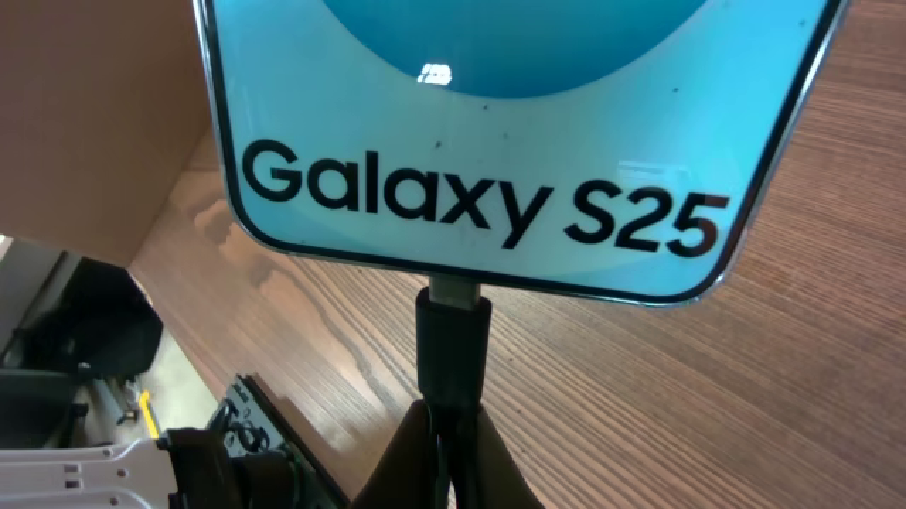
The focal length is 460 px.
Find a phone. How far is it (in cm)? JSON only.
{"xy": [527, 143], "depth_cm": 6.1}
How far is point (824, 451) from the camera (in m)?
0.28
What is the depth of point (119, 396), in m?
2.05
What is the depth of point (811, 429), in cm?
28.6
